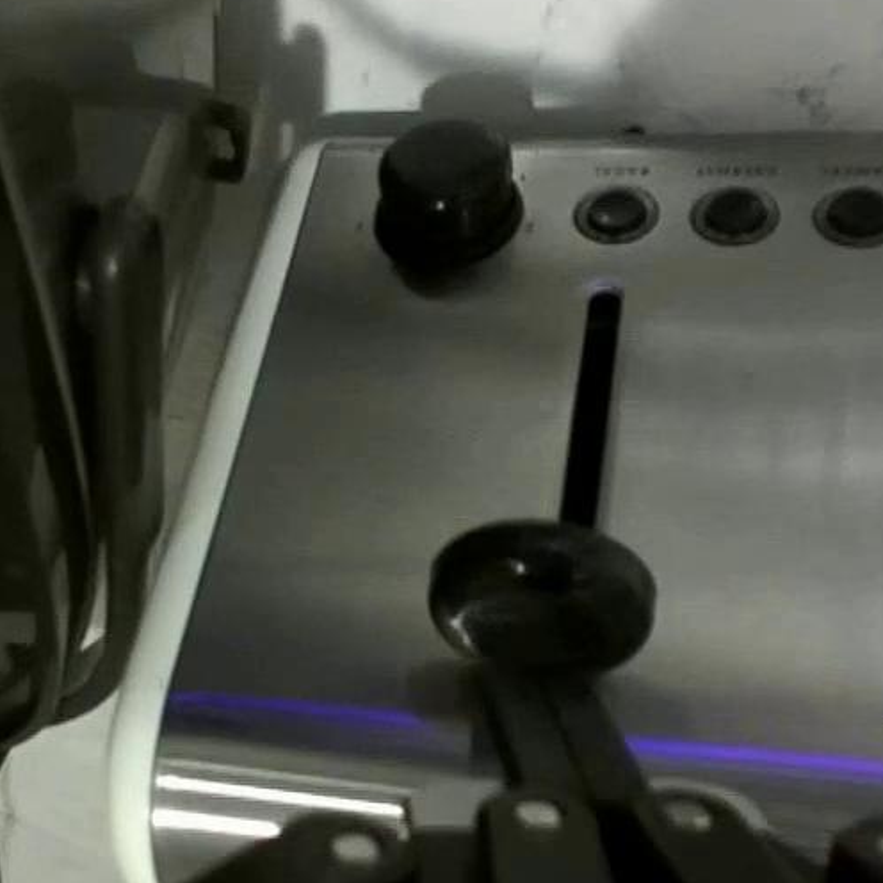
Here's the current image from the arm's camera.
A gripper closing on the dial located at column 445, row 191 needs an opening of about 28 mm.
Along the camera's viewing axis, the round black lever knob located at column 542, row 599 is 186 mm out.
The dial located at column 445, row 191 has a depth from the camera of 254 mm.
